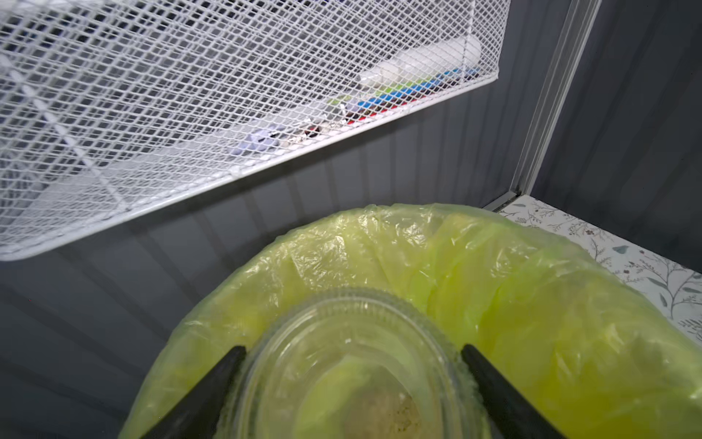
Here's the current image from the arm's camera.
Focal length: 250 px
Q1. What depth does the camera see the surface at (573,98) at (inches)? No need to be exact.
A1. 20 inches

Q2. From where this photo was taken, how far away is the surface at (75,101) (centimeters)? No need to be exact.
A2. 11 centimeters

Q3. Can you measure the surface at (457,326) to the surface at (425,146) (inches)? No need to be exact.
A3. 12 inches

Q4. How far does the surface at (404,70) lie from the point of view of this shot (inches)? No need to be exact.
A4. 9 inches

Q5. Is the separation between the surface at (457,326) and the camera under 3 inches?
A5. No

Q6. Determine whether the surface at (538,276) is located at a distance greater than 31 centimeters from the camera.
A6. No

